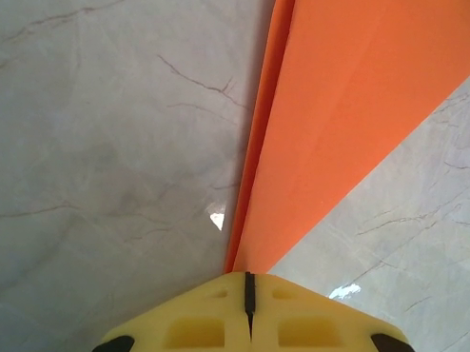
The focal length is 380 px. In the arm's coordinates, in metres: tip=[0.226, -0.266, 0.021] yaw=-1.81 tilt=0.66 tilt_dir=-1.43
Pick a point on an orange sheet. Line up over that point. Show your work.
Orange sheet: pixel (379, 30)
Where the gripper would land: (238, 285)
Error right in the picture ≈ 0.048 m
Error up in the picture ≈ 0.065 m
Picture right, in the arm's axes = (cos(yaw), sin(yaw)) = (cos(-1.81), sin(-1.81)) = (-0.237, -0.972)
Picture up, in the arm's axes = (-sin(yaw), cos(yaw)) = (0.972, -0.237)
Move = error right × picture right + error up × picture up = 0.048 × (-0.237, -0.972) + 0.065 × (0.972, -0.237) = (0.052, -0.062) m
New position = tip + move = (0.226, -0.266) + (0.052, -0.062) = (0.278, -0.328) m
Distance to move = √(0.052² + (-0.062)²) = 0.081 m
Lined up before the move (within 0.02 m)? 0.081 ≥ 0.02, so no
